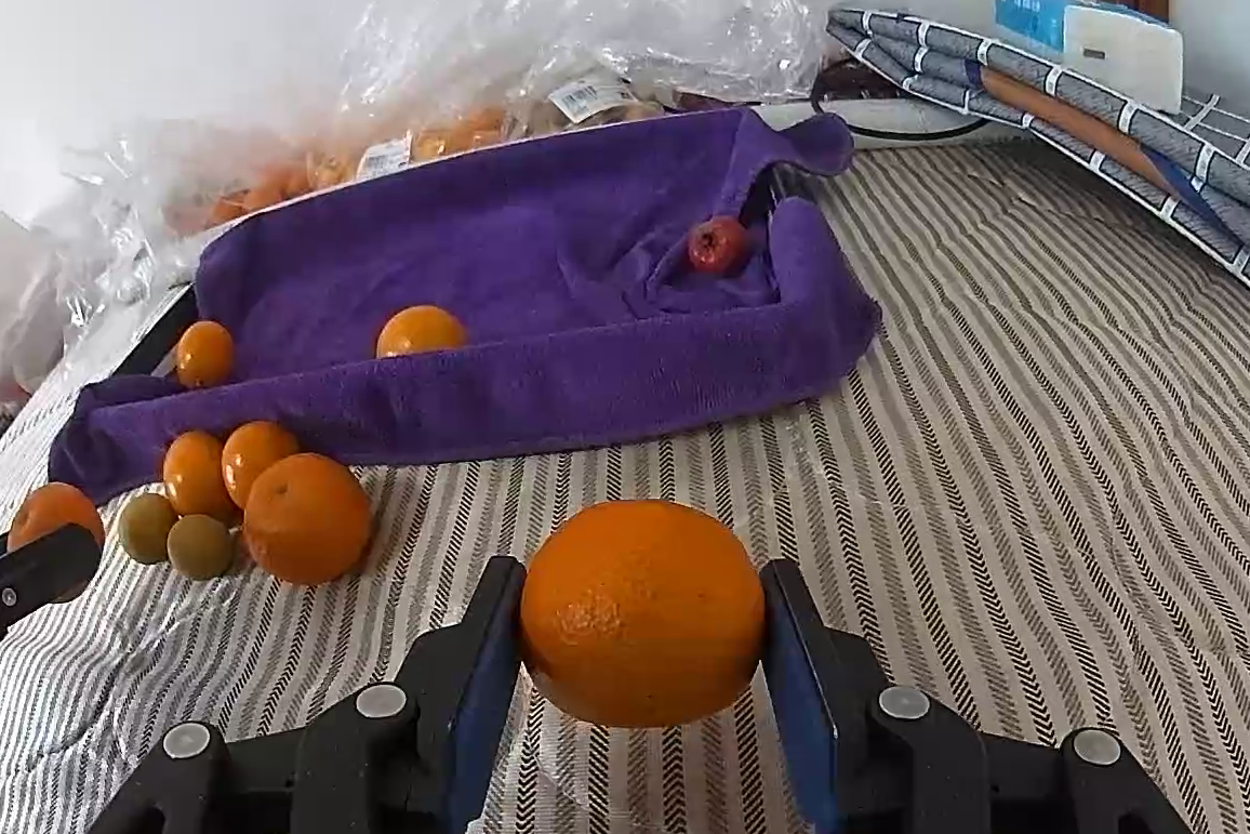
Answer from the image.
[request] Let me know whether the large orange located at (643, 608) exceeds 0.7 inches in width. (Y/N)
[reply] Y.
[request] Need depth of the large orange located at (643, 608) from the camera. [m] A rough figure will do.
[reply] 0.10 metres or so.
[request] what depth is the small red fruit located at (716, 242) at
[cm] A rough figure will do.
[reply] 25 centimetres.
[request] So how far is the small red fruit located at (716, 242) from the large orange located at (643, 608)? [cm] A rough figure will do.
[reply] I'd say 18 centimetres.
